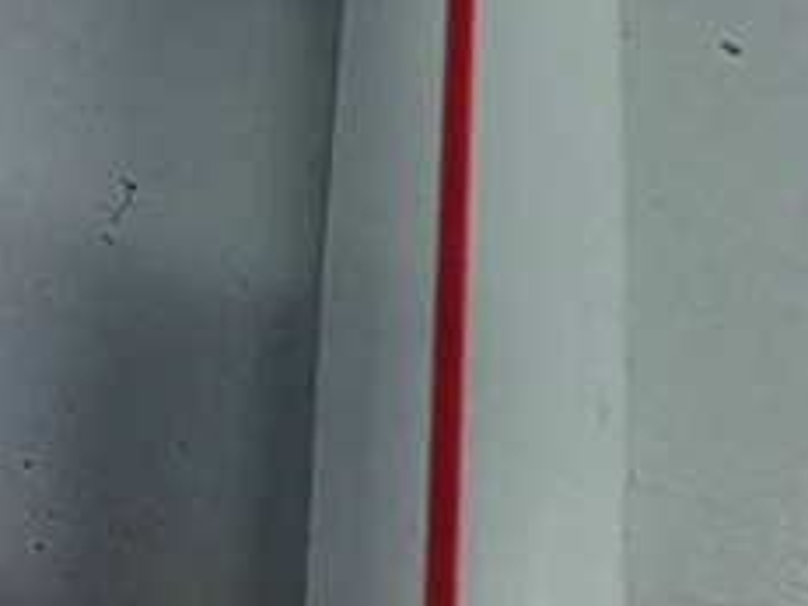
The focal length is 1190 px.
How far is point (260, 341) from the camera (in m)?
0.115
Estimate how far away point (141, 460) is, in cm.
11.1
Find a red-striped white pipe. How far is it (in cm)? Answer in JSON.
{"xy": [466, 597], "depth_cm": 8.6}
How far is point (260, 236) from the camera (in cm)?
11.9
